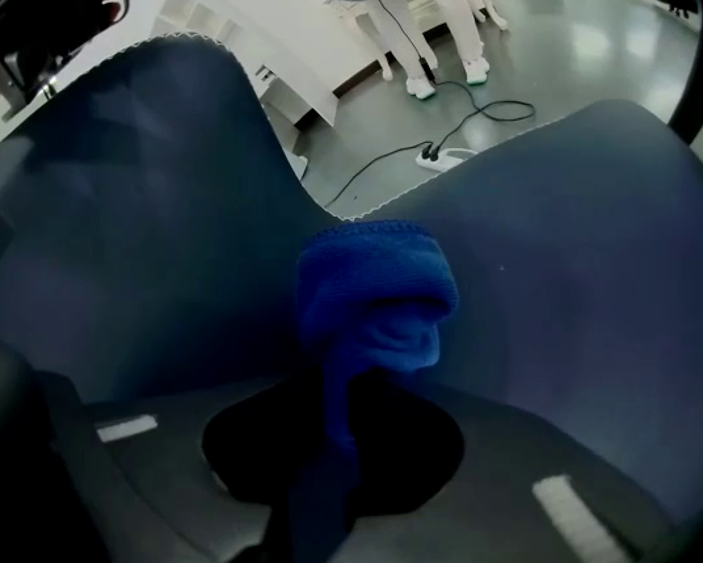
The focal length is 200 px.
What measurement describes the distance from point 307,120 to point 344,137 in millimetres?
1172

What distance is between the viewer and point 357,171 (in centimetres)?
102.2

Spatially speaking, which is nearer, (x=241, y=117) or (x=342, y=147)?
(x=241, y=117)

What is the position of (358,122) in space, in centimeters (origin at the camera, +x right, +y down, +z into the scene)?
(6.7, -115.2, 120.6)

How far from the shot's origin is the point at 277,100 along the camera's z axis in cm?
164.2

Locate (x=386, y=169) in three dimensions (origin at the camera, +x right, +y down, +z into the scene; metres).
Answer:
(0.173, -0.537, 0.875)

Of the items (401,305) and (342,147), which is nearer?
(401,305)

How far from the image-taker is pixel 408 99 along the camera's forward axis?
93.6 centimetres

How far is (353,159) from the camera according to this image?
3.552ft

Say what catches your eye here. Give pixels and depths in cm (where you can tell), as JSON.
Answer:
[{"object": "shiny grey floor", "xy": [605, 36]}, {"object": "dark cable", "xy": [466, 117]}, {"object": "dark blue chair", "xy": [146, 206]}, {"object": "bright blue cloth", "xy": [375, 305], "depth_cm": 10.0}]

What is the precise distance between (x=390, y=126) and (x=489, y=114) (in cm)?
55.9

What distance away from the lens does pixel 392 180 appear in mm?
829

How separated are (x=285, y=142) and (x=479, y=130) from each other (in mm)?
2002

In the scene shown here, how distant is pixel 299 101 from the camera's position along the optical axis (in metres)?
1.70

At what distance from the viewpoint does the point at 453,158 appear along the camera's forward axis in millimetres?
625

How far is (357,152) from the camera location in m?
1.08

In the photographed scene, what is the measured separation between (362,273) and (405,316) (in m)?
0.03

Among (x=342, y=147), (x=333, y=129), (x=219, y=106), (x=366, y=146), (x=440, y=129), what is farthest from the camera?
(x=333, y=129)
